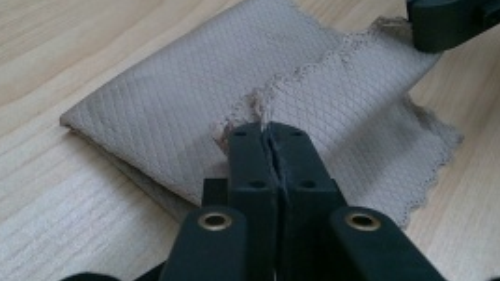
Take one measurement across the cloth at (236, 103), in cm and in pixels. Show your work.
Real size ≈ 15.0 cm
Opposite edges: (85, 98), (426, 110)
Size in pixels = √((426 - 85)² + (110 - 98)²) = 341 px
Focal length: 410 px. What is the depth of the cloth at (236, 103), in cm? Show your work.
Depth = focal length · real size / size in pixels = 410 · 15.0 / 341 = 18.0 cm
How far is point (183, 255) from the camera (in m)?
0.063
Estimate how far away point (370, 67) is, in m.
0.133
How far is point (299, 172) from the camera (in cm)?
8.4
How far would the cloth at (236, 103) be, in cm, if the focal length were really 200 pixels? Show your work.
Depth = focal length · real size / size in pixels = 200 · 15.0 / 341 = 8.8 cm
